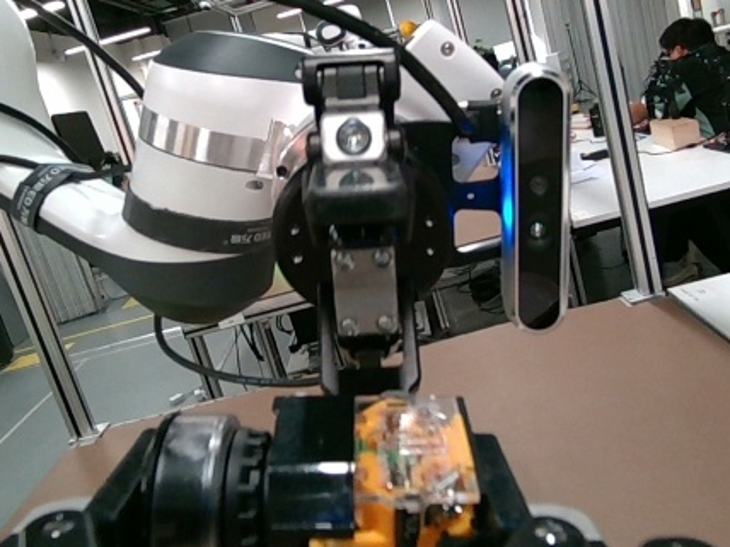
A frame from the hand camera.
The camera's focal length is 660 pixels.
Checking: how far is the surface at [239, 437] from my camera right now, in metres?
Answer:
The depth is 0.14 m.
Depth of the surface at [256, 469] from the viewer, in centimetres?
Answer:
About 14 cm from the camera.
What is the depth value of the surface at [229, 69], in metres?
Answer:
Around 0.30 m.
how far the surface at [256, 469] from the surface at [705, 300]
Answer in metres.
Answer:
1.22 m
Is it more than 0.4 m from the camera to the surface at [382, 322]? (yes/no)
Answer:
No.
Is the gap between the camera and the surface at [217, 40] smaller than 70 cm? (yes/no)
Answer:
Yes.
